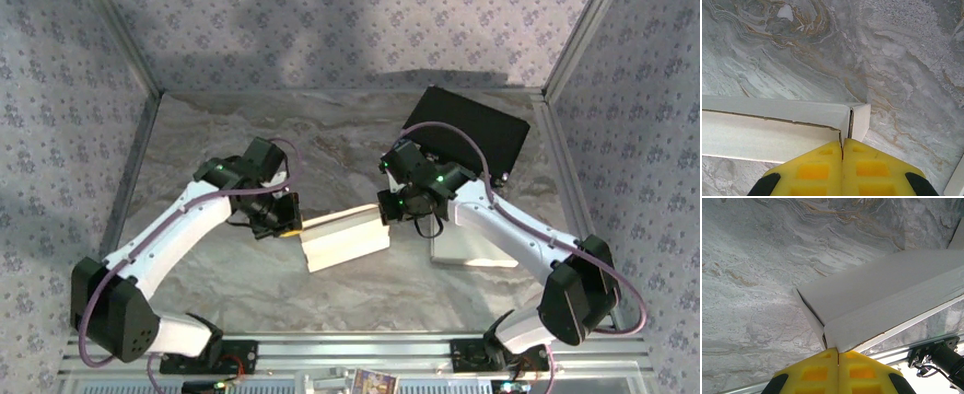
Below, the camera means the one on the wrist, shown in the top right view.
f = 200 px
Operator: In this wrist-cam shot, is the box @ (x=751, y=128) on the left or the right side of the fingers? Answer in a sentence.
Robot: With the gripper as reference, the box @ (x=751, y=128) sits to the left.
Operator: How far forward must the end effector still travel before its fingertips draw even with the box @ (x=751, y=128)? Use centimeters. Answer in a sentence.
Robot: Along where the gripper points, the separation between its tips and the box @ (x=751, y=128) is 1.3 centimeters.
